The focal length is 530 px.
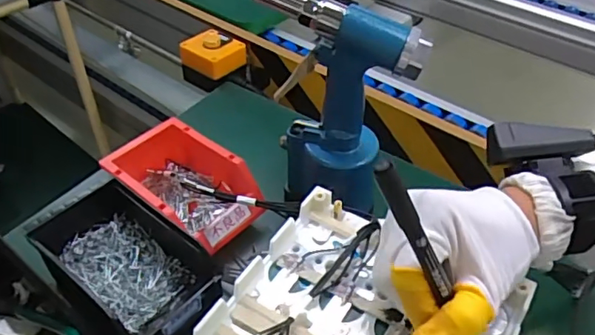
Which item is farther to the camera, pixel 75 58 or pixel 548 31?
pixel 75 58

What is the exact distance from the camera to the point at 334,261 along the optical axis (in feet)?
1.30

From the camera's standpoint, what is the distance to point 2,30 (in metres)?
1.83

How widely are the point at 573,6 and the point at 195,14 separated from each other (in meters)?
0.72

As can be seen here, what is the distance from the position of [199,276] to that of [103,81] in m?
1.28

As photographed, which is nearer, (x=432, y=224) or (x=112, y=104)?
(x=432, y=224)

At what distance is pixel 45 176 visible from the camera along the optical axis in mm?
1723

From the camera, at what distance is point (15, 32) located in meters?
1.84

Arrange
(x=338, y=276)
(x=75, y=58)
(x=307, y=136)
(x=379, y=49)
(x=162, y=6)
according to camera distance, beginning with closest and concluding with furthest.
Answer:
(x=338, y=276) < (x=379, y=49) < (x=307, y=136) < (x=162, y=6) < (x=75, y=58)

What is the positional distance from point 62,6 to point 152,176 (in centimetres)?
87.5

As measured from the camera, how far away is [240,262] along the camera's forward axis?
0.58m

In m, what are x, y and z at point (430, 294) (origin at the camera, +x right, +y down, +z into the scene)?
(0.075, 0.071, 0.300)

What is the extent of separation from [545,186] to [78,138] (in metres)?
2.32

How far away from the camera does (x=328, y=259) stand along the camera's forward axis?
397 mm

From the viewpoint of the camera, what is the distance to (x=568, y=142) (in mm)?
390

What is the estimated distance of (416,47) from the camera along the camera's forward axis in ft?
1.47

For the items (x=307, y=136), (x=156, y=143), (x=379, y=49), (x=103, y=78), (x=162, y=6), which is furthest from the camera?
(x=103, y=78)

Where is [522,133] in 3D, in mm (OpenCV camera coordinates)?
(167, -25, 396)

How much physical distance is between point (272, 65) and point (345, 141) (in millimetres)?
403

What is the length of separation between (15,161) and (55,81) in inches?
11.65

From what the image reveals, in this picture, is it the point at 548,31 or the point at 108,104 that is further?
the point at 108,104

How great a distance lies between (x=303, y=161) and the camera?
0.57 m

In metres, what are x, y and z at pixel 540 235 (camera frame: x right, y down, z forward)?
(0.157, 0.044, 0.346)
